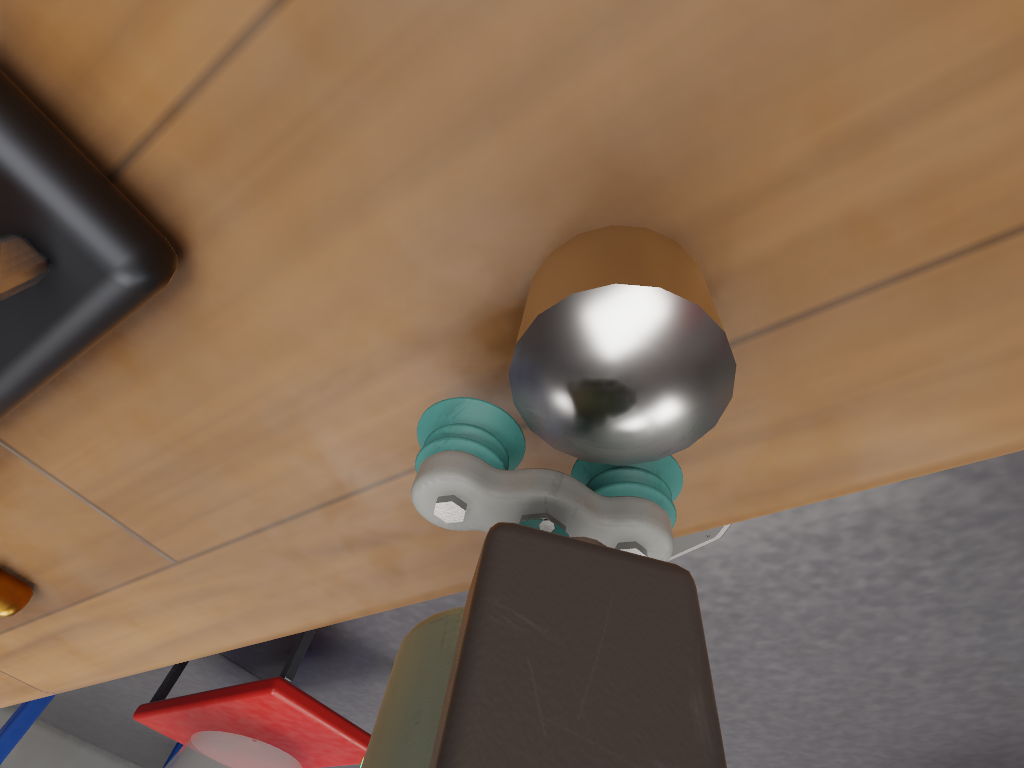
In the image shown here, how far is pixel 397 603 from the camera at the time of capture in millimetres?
263

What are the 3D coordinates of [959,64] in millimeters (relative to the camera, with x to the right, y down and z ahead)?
(92, -66, 105)

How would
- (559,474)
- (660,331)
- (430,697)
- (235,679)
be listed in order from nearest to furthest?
(430,697) → (660,331) → (559,474) → (235,679)

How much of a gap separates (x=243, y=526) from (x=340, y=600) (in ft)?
0.214

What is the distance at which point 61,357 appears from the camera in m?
0.165

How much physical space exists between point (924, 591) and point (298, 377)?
190.0cm

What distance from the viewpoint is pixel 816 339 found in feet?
0.474

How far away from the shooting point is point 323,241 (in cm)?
14.8

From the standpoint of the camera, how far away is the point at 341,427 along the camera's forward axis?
0.628 feet

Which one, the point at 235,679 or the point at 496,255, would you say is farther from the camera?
the point at 235,679

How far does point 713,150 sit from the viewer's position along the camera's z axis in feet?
0.394

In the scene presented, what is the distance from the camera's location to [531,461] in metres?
0.188

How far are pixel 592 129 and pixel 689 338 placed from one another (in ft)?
0.184

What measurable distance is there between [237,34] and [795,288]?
15.2 cm

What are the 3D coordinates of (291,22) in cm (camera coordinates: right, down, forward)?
(-5.0, -8.3, 11.7)

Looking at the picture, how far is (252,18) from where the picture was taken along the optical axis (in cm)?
11.7

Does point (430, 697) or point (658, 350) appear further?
point (658, 350)

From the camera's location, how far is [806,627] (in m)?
1.645

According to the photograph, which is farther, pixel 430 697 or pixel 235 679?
pixel 235 679

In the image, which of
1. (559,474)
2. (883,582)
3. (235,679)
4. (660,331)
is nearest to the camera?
(660,331)

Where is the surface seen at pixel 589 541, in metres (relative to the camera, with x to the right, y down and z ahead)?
(0.012, 0.024, 0.078)

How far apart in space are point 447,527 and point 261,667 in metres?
2.876
